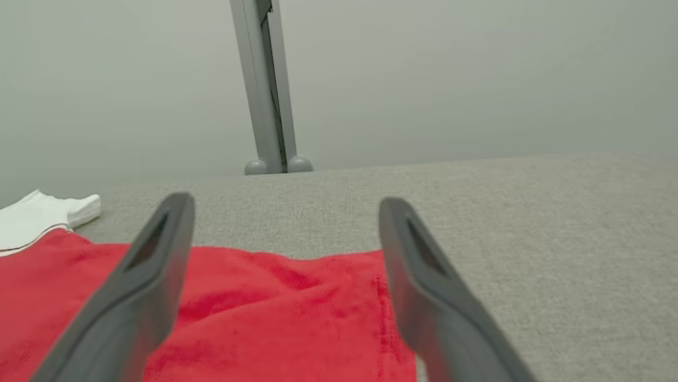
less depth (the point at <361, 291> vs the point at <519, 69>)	point at <361, 291>
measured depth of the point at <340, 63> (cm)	67
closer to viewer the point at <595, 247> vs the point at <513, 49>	point at <595, 247>
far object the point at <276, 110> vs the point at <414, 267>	point at <276, 110>
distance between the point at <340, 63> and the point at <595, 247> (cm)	45
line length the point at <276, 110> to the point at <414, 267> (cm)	66
